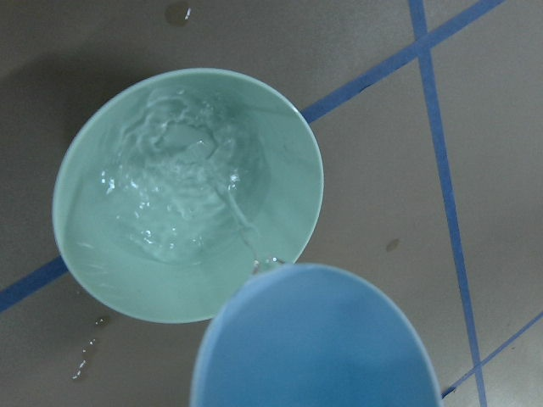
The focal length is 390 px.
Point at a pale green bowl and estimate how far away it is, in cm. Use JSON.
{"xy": [181, 290], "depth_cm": 20.1}
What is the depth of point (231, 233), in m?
0.22
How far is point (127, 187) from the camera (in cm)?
19.4
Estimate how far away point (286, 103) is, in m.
0.17
